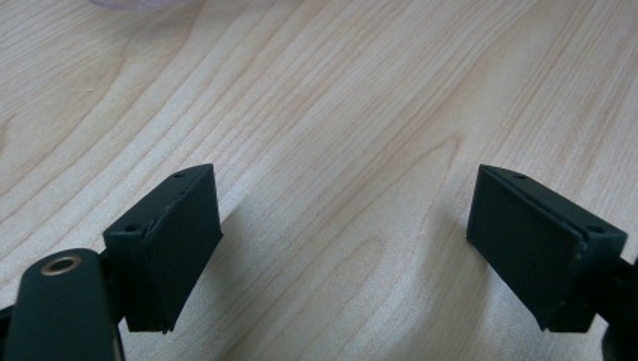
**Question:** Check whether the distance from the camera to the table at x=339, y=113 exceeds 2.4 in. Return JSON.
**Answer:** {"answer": true}

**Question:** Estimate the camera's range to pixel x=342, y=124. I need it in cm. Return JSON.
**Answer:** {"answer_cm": 12}

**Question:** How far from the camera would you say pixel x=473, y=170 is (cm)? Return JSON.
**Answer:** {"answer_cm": 11}

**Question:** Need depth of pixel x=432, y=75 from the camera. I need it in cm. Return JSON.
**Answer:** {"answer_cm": 13}

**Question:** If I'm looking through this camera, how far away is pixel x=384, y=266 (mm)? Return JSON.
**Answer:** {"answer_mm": 99}

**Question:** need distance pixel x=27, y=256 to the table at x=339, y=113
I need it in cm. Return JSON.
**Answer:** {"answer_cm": 11}

